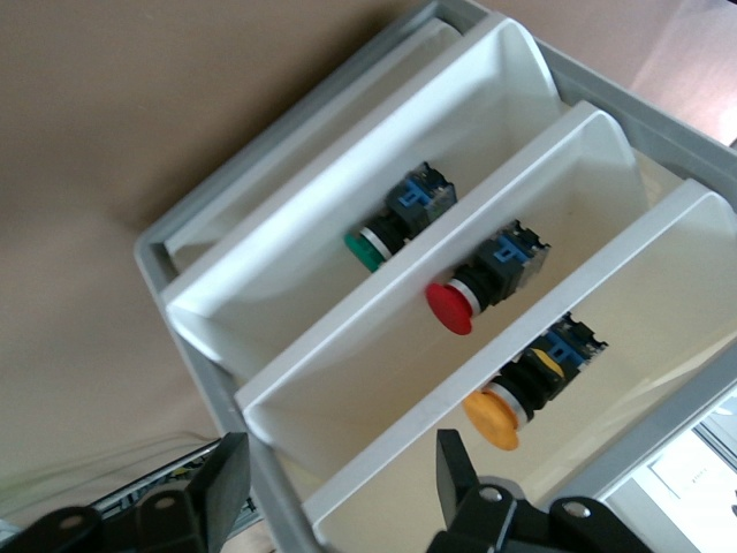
Would you need to subtract from the drawer seen at (645, 312)'s x-coordinate to reach the centre's x?
A) yes B) no
=> A)
If the camera rolled a full turn around its lens axis, which side of the image would the button seen at (495, 418) be on, right or left?
A) right B) left
=> A)
